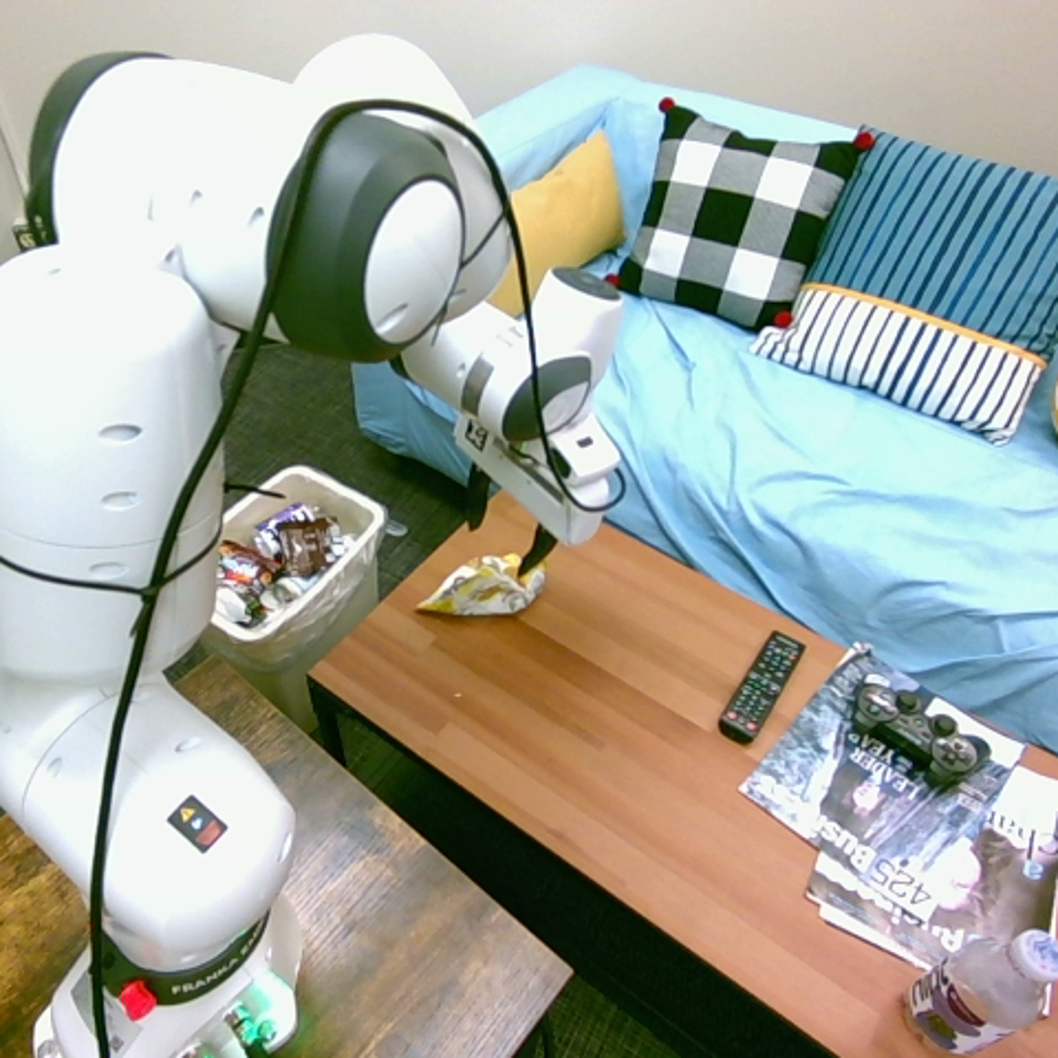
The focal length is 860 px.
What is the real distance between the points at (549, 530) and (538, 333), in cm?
24.7
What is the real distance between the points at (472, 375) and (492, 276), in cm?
19.8
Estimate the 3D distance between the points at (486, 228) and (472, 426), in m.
0.437
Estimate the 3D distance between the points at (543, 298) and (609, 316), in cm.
6.2
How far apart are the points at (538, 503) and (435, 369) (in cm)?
21.2
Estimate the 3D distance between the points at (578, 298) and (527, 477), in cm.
21.4
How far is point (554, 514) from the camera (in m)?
0.889
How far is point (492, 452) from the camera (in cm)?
93.5
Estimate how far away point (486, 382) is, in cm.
73.2
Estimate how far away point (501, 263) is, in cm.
54.1
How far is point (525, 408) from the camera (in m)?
0.727
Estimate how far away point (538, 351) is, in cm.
72.6
